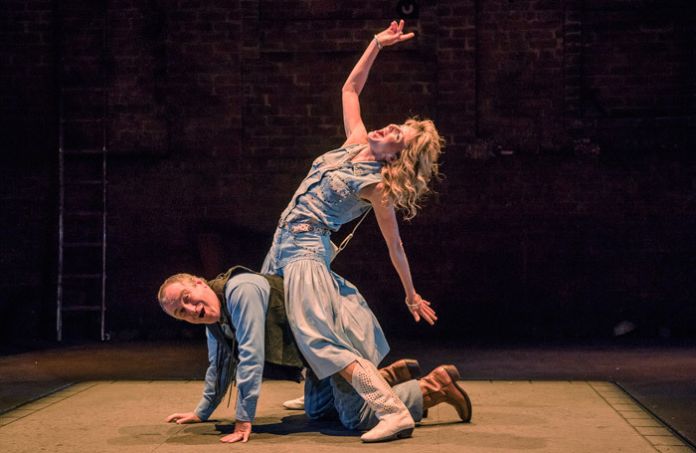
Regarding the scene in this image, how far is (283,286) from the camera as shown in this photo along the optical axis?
3.72 meters

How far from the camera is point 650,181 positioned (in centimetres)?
835

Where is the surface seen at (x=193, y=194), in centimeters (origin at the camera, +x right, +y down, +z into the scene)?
(-159, -33, 859)

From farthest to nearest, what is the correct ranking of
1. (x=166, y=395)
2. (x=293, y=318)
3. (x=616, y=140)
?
(x=616, y=140) → (x=166, y=395) → (x=293, y=318)

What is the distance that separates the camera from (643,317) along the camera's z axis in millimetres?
8383

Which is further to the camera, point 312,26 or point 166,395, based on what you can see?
point 312,26

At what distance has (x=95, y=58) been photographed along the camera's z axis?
28.2 ft

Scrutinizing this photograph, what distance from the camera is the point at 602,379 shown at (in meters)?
5.61

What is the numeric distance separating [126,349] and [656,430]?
5.08 m

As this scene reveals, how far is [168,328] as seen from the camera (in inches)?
339

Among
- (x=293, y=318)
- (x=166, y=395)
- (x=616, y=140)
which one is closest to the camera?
(x=293, y=318)

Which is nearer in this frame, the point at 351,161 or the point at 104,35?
the point at 351,161

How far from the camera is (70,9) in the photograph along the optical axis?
8.59 m

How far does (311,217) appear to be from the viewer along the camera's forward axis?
12.4 feet

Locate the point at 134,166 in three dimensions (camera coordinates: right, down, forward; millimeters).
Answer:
(-2195, -614, 8602)

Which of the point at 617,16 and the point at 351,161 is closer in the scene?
the point at 351,161

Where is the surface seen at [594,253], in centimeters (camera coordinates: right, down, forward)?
(248, 27, 841)

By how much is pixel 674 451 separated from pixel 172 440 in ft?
6.88

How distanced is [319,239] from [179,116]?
520 cm

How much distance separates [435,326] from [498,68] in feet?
8.79

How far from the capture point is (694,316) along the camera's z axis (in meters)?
8.35

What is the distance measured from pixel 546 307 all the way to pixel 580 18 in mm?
2902

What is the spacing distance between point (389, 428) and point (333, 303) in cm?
59
